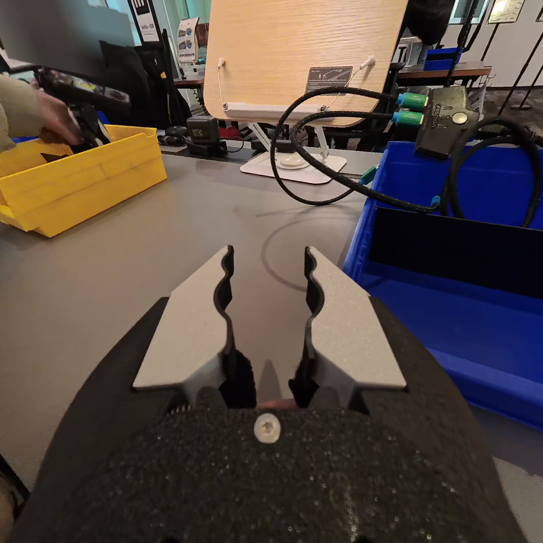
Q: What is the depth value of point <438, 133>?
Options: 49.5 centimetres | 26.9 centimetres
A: 26.9 centimetres
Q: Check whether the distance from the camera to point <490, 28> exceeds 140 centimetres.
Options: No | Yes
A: Yes
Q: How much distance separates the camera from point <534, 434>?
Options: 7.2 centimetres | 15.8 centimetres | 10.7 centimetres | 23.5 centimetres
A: 15.8 centimetres
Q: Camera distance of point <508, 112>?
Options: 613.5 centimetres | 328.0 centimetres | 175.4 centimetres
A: 328.0 centimetres
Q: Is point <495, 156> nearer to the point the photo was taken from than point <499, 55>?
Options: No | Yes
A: Yes
